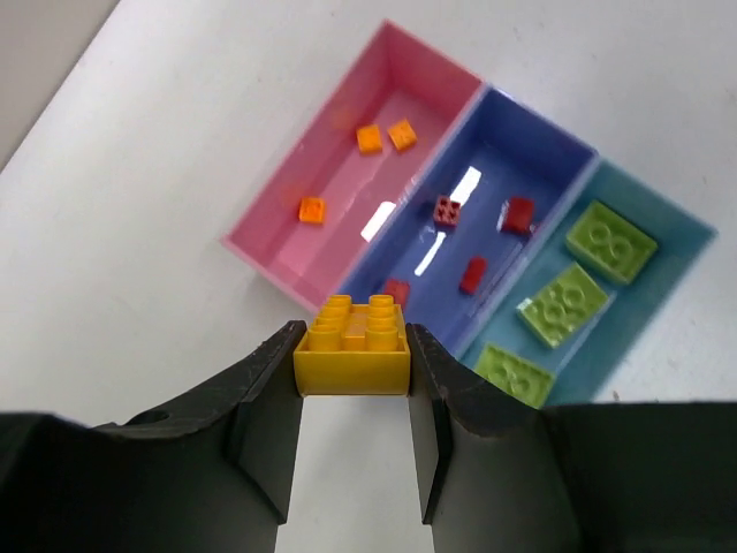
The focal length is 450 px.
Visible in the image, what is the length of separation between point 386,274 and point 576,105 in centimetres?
18.2

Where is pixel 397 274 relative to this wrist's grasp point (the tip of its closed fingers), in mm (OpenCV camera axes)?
(24, -22, 171)

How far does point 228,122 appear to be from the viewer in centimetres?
34.7

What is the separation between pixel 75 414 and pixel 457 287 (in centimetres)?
30.5

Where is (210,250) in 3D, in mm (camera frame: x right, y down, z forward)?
(-123, -25, 341)

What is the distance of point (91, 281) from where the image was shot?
0.350m

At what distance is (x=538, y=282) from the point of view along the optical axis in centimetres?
31.0

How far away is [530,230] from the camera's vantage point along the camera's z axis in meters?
0.306

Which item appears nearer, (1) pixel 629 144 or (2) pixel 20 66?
(1) pixel 629 144

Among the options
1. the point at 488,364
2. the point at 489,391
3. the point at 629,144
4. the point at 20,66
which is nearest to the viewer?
the point at 489,391

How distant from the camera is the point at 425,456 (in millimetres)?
90

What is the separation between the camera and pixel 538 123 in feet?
0.841

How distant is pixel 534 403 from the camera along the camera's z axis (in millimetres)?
284

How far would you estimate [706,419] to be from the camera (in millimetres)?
33

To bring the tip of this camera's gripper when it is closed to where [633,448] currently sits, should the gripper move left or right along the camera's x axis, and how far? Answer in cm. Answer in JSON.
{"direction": "right", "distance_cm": 2.5}

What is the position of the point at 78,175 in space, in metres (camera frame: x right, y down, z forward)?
(-0.235, -0.086, 0.358)

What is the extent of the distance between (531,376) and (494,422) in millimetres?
234

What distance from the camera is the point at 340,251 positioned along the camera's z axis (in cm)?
32.7

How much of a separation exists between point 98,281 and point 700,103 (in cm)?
46.1

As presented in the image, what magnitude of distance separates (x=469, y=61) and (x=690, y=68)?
0.153 m

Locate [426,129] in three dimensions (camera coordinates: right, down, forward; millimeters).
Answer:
(40, -111, 326)

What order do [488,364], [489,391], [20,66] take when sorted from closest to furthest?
1. [489,391]
2. [488,364]
3. [20,66]

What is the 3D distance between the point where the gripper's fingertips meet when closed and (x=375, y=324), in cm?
0.8

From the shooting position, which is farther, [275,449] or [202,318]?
[202,318]

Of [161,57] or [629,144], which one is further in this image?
[161,57]

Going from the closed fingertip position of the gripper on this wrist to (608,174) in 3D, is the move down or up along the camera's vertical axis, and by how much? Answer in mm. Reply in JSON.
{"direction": "up", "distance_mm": 77}

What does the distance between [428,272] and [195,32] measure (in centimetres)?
26.7
